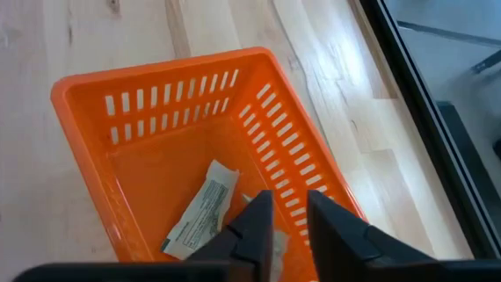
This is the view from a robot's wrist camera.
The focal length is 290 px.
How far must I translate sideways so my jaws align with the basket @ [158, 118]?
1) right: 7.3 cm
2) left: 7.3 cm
2
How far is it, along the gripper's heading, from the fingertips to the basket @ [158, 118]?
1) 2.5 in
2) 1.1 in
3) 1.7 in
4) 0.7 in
1
